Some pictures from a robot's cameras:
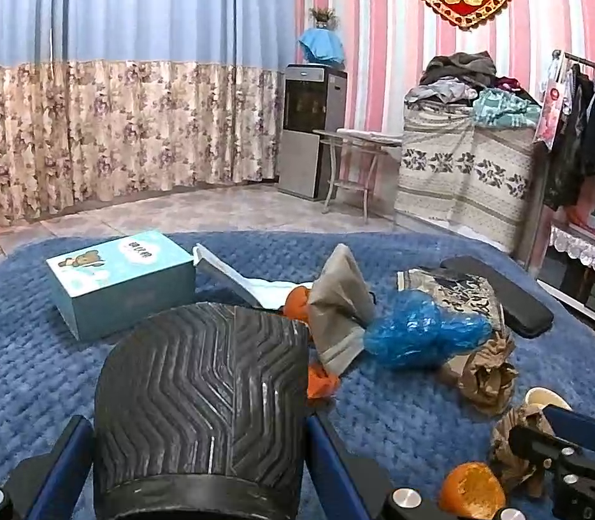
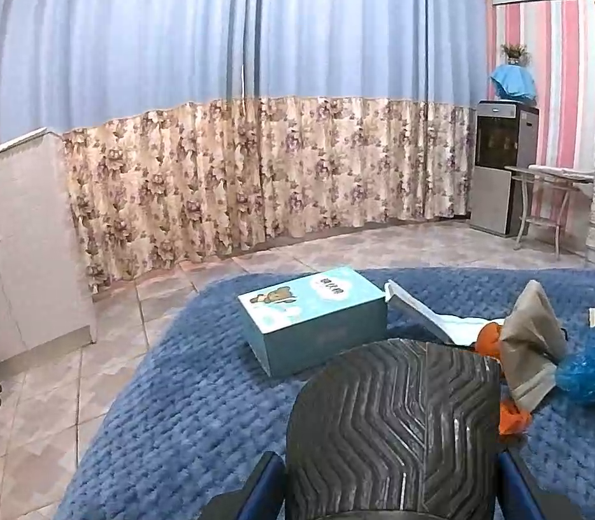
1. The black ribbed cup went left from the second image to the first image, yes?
yes
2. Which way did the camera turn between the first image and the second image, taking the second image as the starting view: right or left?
right
